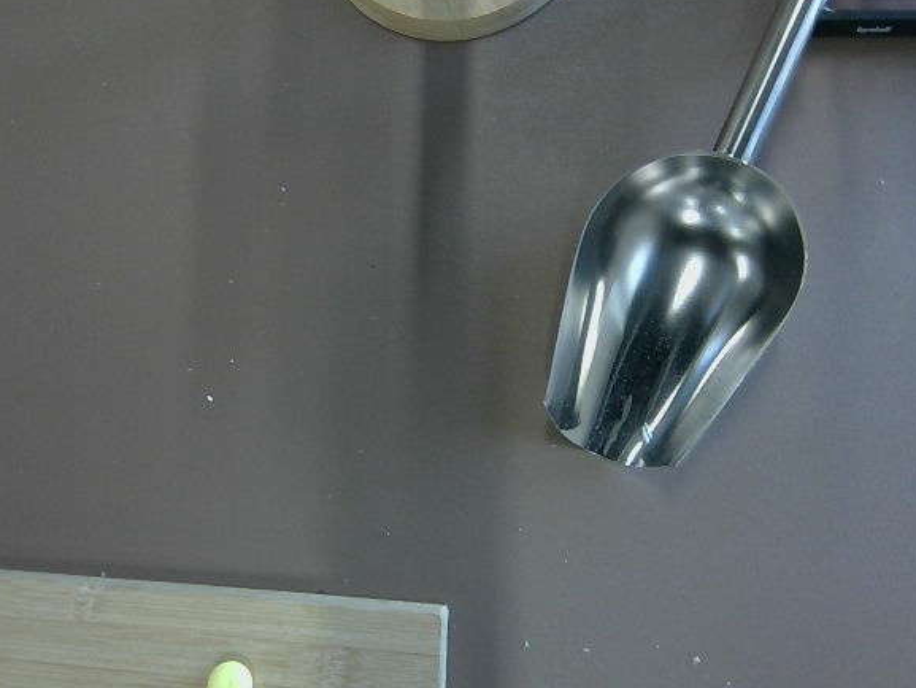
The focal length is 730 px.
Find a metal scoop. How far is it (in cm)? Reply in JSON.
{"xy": [691, 256], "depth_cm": 34.2}
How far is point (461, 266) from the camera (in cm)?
38.3
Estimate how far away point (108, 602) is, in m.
0.377
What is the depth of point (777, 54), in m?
0.316
